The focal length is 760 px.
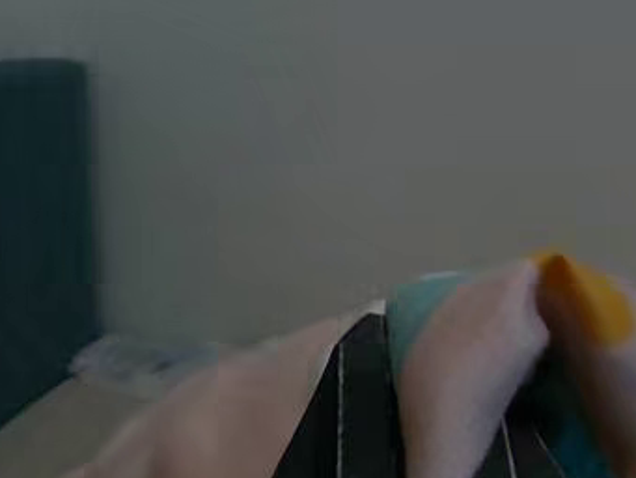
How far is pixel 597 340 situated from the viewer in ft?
0.261

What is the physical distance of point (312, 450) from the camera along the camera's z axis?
7.5cm

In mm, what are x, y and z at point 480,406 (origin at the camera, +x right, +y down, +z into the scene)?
(16, 17, 75)

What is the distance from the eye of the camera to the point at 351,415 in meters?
0.079

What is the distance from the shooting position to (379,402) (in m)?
0.081

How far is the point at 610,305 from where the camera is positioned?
0.083 m

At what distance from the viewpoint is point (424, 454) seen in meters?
0.072

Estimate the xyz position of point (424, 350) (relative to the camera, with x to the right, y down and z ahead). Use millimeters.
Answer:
(12, 12, 83)

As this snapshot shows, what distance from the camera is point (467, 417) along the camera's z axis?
0.243 feet

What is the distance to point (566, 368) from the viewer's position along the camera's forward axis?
0.083 m

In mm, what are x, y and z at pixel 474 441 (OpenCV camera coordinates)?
(15, 20, 73)

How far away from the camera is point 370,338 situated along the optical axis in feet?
0.330
